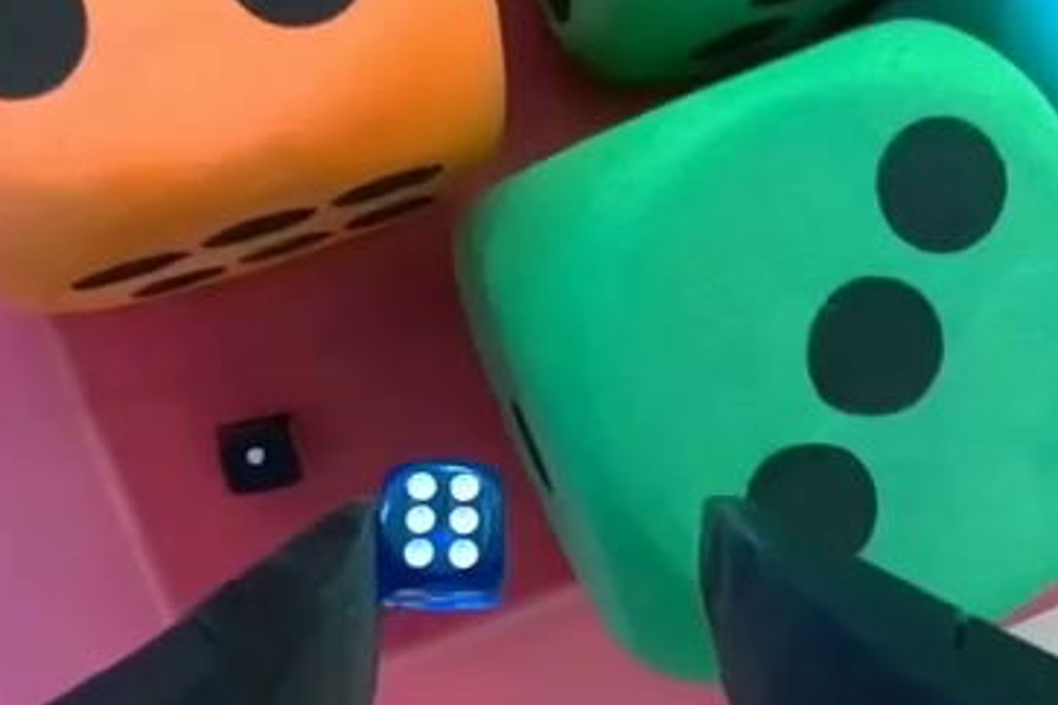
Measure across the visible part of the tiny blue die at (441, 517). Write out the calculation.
True size ≈ 1.7 cm
Opposite edges: (441, 461), (441, 610)
Apparent size = 610 - 461 = 149 px
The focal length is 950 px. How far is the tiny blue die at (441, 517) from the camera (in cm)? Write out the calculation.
Distance from the camera = focal length × true size / apparent size = 950 × 1.7 / 149 = 10.8 cm
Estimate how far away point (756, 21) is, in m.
0.153
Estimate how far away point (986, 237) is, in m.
0.117
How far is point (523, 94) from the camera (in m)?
0.189
